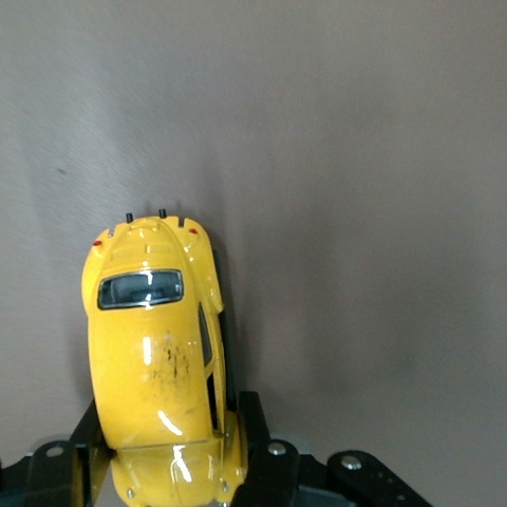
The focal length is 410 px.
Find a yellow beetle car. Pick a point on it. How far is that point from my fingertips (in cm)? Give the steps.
Where the fingertips would meet: at (176, 412), depth ≈ 16.4 cm
Yellow beetle car: at (150, 287), depth ≈ 11.8 cm
Ahead = object depth − fingertip depth = 11.8 − 16.4 = -4.6 cm
Right of the fingertips ≈ -0.4 cm
Down from the fingertips ≈ -5.4 cm
Distance = √(ahead² + right² + down²) = √((-4.6)² + (-0.4)² + (-5.4)²) = 7.1 cm
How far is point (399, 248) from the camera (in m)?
0.149
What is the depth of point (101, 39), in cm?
14.2
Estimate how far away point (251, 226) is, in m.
0.149
